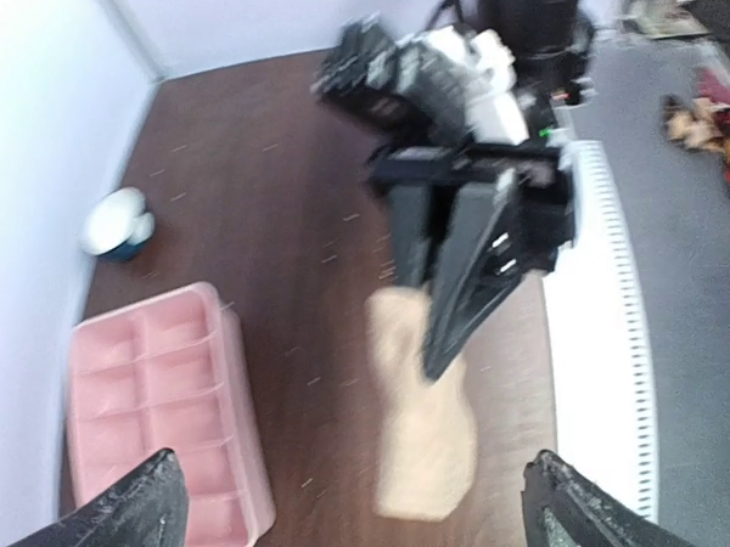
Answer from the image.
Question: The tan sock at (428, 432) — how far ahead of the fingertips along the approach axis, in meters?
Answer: 0.051

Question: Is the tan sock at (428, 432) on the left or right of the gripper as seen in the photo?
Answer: right

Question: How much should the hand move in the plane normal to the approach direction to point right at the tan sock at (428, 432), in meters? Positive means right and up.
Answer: [0.030, -0.038]

